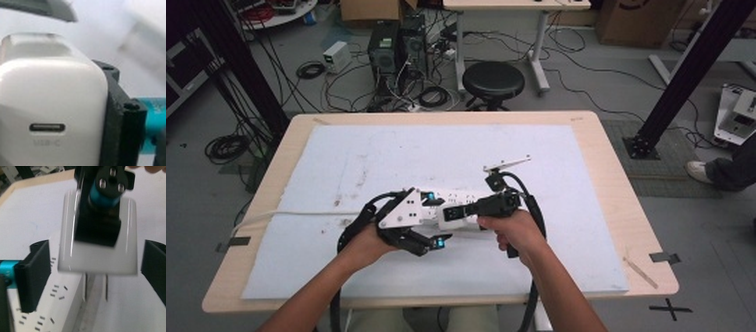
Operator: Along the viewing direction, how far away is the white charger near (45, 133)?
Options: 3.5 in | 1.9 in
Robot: 3.5 in
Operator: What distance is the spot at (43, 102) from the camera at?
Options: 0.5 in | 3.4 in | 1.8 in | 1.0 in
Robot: 3.4 in
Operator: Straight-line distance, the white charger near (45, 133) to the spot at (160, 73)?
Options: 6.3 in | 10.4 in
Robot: 6.3 in
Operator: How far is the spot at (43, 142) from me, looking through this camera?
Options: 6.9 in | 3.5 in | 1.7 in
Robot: 3.5 in
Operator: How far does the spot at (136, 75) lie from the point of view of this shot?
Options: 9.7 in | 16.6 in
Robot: 9.7 in
